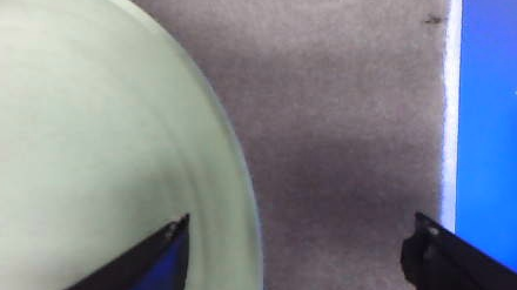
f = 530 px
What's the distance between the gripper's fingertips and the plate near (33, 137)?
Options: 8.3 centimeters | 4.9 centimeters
8.3 centimeters
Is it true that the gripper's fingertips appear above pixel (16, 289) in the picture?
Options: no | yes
yes
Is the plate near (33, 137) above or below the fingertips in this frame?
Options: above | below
above
